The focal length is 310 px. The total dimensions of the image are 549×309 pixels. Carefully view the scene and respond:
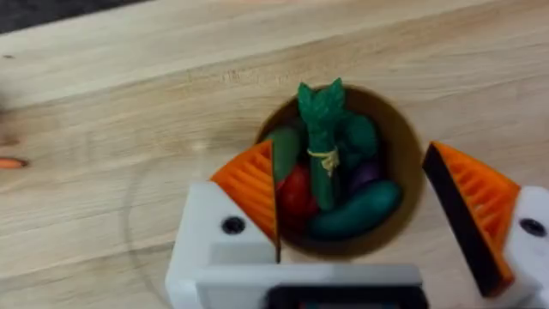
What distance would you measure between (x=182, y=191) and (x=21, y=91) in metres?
0.248

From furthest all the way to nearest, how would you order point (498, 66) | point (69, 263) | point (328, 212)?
1. point (498, 66)
2. point (69, 263)
3. point (328, 212)

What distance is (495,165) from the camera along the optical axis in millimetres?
364

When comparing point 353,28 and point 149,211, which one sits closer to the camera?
point 149,211

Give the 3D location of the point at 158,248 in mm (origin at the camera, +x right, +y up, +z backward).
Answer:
(-127, -101, -348)

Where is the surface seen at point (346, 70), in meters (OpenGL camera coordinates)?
(0.095, 0.110, -0.395)

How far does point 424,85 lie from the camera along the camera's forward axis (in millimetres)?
389

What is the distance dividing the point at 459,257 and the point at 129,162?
1.278 ft

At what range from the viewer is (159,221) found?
0.355 meters

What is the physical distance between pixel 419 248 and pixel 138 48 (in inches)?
16.51

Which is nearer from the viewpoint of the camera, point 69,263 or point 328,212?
point 328,212

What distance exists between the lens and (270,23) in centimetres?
41.4

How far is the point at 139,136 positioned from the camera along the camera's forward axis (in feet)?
1.242

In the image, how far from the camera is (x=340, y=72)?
39.4 centimetres

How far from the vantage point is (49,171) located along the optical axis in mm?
370

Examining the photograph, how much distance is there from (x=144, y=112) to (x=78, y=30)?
0.154 m

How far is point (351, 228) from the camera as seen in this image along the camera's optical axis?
28.8cm

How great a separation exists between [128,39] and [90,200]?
8.38 inches

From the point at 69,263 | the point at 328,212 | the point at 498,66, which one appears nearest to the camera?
the point at 328,212

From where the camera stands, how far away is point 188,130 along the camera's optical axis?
0.380 meters

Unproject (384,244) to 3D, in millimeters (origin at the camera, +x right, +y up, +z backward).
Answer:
(97, -74, -268)

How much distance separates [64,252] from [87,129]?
5.69 inches

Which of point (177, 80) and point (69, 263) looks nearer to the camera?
point (69, 263)
